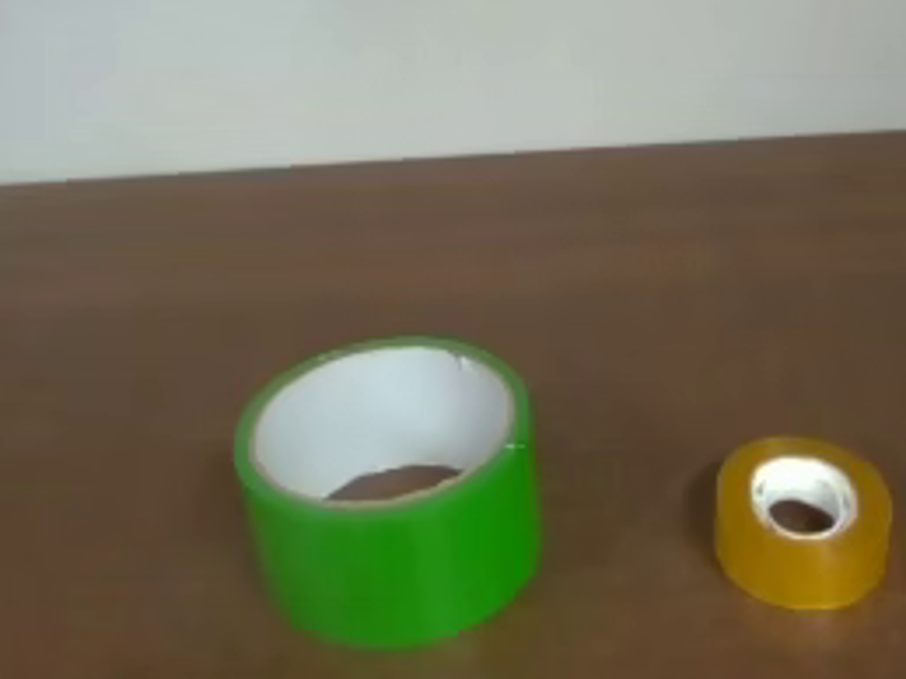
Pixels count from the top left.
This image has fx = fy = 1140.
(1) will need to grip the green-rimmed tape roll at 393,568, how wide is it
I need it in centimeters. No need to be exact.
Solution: Roughly 8 cm
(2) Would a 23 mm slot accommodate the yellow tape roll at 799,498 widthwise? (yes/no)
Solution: No
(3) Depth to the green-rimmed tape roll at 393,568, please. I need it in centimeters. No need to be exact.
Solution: Roughly 31 cm
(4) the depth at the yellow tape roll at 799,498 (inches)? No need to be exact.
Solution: Roughly 14 in
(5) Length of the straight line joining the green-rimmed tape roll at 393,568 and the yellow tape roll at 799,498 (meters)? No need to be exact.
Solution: Roughly 0.13 m
